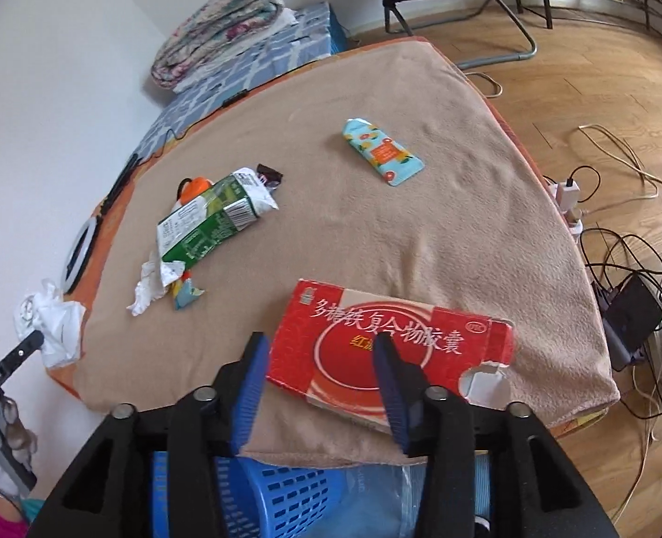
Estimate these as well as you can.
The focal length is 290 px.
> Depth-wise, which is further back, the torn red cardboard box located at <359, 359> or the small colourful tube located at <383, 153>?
the small colourful tube
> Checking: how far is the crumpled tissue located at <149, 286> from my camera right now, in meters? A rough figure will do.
about 0.28 meters
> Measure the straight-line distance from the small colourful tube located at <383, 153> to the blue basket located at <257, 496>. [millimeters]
about 353 millimeters
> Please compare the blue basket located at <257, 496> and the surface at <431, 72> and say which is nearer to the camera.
the blue basket located at <257, 496>
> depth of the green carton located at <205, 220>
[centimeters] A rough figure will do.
about 25 centimeters
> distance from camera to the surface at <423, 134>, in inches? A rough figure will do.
about 10 inches
